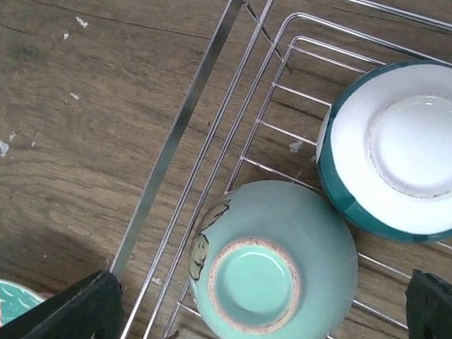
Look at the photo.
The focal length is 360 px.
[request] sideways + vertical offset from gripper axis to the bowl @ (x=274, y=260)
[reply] right by 7 mm and down by 60 mm
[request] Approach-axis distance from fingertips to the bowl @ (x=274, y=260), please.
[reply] 84 mm
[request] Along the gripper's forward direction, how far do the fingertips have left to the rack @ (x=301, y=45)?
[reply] 237 mm
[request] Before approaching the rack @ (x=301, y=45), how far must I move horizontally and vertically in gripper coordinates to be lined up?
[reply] right by 31 mm and up by 34 mm
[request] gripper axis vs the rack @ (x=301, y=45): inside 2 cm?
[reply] no
